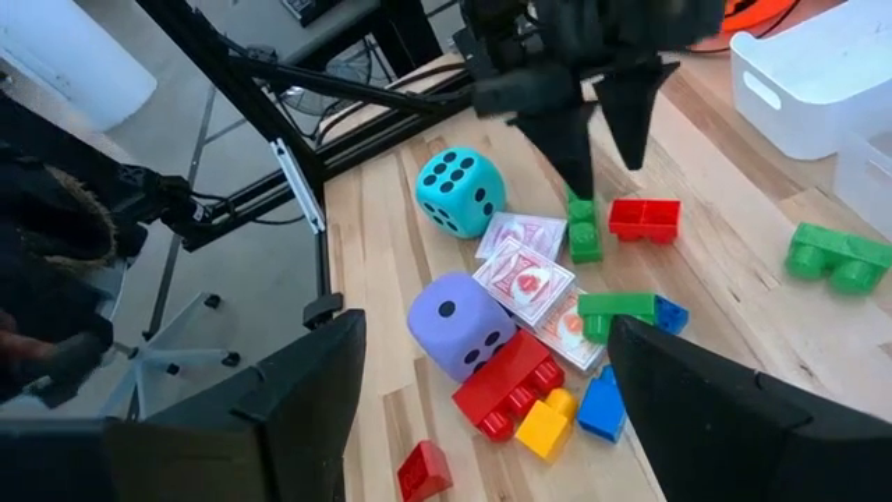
lens-to-green brick at column 587, row 251 distance	46.6 centimeters
the green brick at column 587, row 251 horizontal side vs hand	Right
the lime eight-stud brick at column 828, row 251 forward separation from fingertips along the tool axis	24.8 centimeters
end effector to the teal die axial	40.6 centimeters
lateral move to align with the blue brick at column 602, row 410	11.6 centimeters right
Vertical fingertip aim correction toward the blue brick at column 602, row 410 (wrist cam)	Down
the lime eight-stud brick at column 828, row 251 offset left or right of the gripper	30.0 centimeters right
jaw tips to the blue brick at column 602, row 410 forward along the gripper's axis	20.3 centimeters
